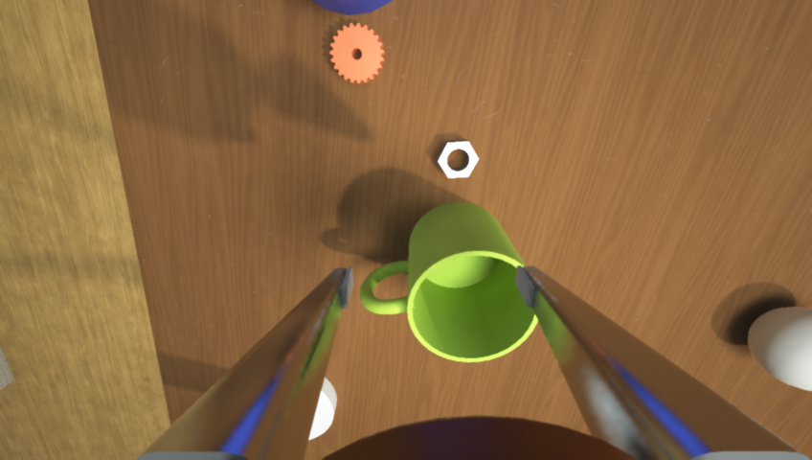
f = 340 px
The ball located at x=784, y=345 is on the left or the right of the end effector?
Right

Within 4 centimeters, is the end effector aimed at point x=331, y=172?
No

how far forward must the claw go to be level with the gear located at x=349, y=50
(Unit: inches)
4.7 inches

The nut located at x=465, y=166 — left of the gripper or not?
No

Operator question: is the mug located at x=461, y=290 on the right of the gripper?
Yes

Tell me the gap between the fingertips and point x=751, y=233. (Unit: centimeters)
30.3 centimeters

